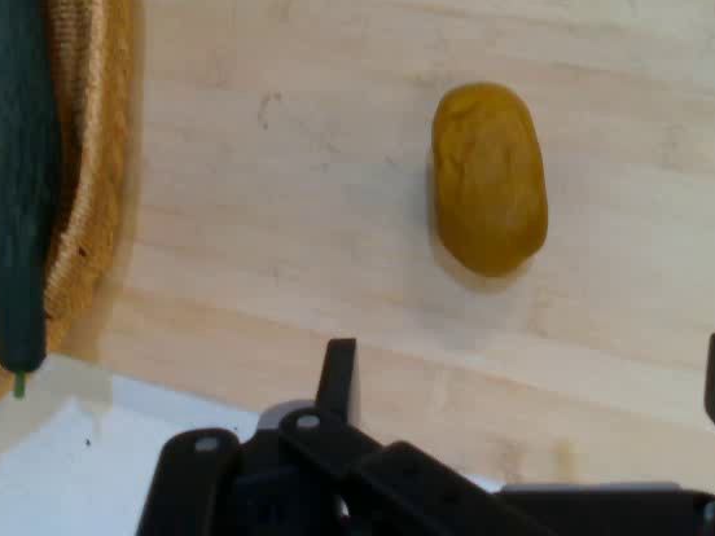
Question: Is the potato's pixel x-coordinate greater than half the image width? Return JSON.
Answer: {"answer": "yes"}

Question: Which way would a fan aimed from the cucumber at the potato push the air, left or right as seen by the camera? Return JSON.
Answer: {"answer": "right"}

Question: Suppose the picture is rotated 270 degrees counterclockwise. Is the cucumber then in the top or bottom half? Return JSON.
Answer: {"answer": "top"}

